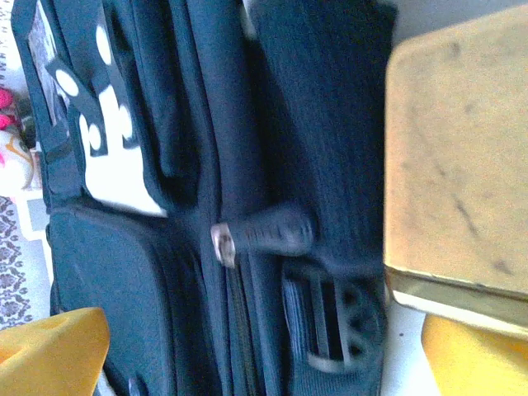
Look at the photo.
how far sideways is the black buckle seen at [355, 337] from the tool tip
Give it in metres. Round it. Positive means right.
0.03
